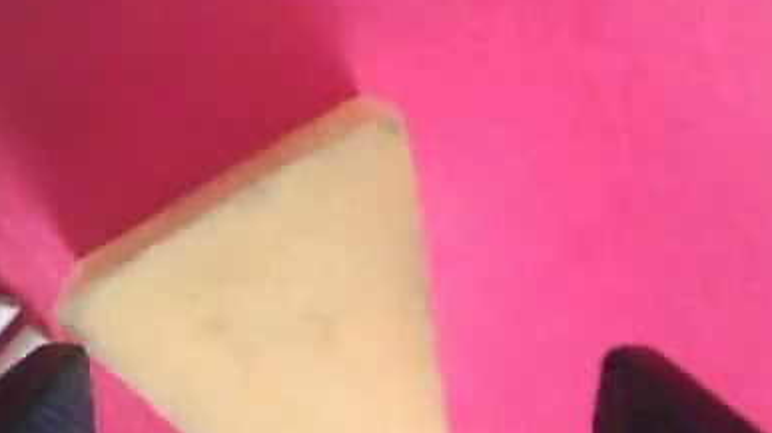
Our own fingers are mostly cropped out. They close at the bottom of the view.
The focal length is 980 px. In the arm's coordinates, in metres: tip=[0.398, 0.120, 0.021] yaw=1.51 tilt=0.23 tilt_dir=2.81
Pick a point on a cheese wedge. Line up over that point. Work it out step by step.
Cheese wedge: at (308, 384)
Spot straight below the gripper: (350, 402)
Error right in the picture ≈ -0.005 m
Error up in the picture ≈ 0.003 m
Picture right, in the arm's axes = (cos(yaw), sin(yaw)) = (cos(1.51), sin(1.51)) = (0.061, 0.998)
Picture up, in the arm's axes = (-sin(yaw), cos(yaw)) = (-0.998, 0.061)
Move = error right * picture right + error up * picture up = -0.005 * (0.061, 0.998) + 0.003 * (-0.998, 0.061) = (-0.003, -0.005) m
New position = tip + move = (0.398, 0.120) + (-0.003, -0.005) = (0.395, 0.115) m
Distance to move = sqrt((-0.003)^2 + (-0.005)^2) = 0.006 m
Lined up before the move (within 0.02 m)? 0.006 < 0.02, so yes
